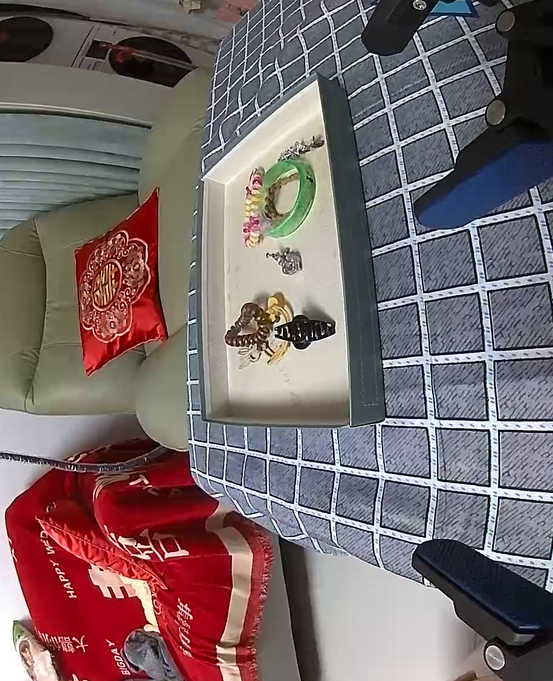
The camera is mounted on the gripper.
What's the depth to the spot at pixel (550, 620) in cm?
4.2 cm.

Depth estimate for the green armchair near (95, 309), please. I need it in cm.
96.4 cm.

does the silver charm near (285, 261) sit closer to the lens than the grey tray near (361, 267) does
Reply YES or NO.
NO.

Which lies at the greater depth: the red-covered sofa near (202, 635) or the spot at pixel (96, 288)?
The spot at pixel (96, 288).

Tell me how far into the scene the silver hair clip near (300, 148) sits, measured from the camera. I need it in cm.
31.3 cm.

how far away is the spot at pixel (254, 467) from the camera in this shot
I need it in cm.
35.3 cm.

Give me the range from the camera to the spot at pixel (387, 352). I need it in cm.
24.0 cm.

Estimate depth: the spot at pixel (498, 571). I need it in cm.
6.6 cm.

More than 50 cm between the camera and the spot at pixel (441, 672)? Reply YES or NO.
YES.

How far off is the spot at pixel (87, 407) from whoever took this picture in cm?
111.3 cm.

